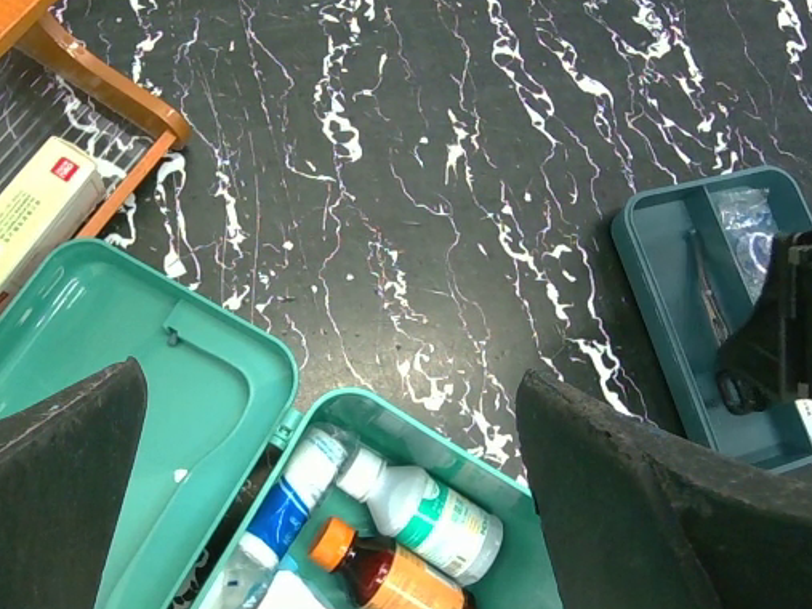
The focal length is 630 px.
the white-capped bottle at pixel (415, 508) measured width (cm): 4.2
true length of the white-capped bottle at pixel (415, 508) (cm): 10.0
